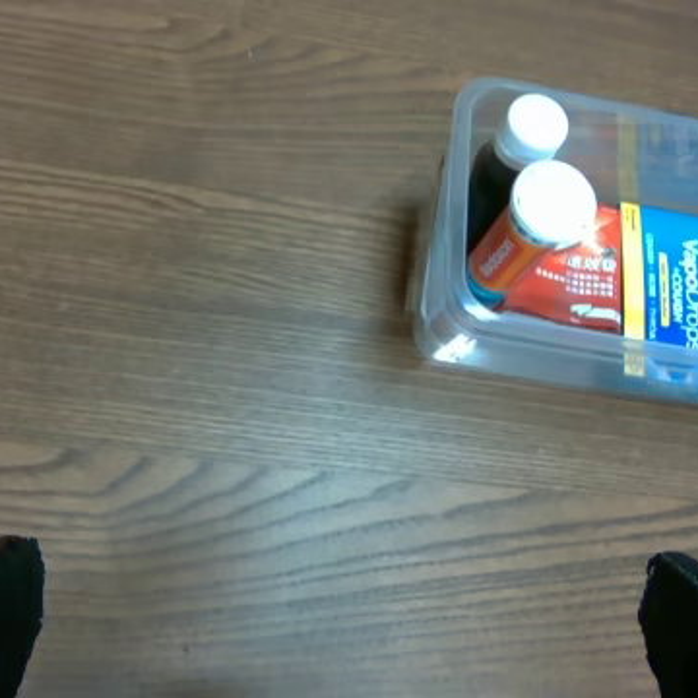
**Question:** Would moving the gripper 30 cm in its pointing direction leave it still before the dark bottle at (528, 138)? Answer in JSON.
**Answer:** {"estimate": false}

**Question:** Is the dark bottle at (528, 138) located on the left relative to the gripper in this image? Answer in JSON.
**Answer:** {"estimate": false}

